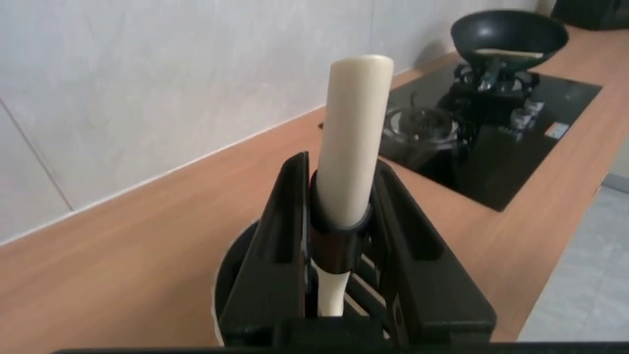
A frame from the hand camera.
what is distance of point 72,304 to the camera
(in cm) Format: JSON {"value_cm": 38.8}
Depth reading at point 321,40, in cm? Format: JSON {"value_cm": 69.4}
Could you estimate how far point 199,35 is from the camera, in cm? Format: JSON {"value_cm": 54.3}
